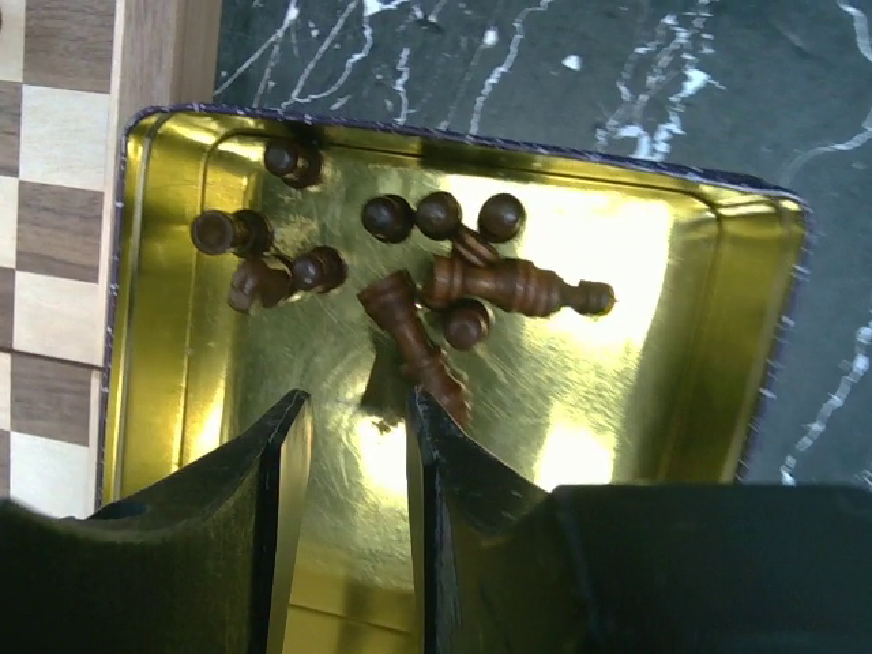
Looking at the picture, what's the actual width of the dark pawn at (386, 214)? 1.6 cm
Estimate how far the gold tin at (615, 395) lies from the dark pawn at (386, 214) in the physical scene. 9.6 cm
